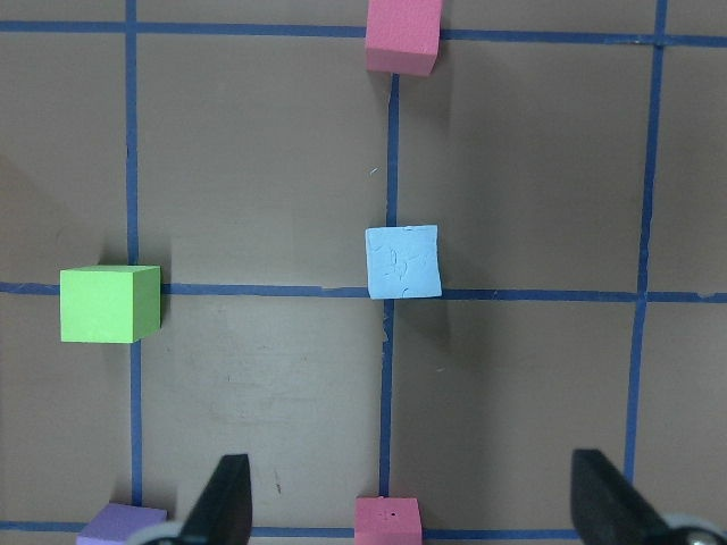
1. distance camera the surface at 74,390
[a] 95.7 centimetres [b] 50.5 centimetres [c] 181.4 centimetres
[b]
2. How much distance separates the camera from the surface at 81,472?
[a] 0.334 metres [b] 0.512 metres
[b]
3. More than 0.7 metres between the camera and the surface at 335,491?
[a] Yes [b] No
[b]
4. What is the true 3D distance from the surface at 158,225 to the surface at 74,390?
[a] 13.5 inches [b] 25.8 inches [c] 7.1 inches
[c]
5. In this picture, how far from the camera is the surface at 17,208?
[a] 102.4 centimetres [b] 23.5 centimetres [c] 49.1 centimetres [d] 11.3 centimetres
[c]
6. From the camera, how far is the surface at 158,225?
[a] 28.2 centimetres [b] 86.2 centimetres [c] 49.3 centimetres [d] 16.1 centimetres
[c]
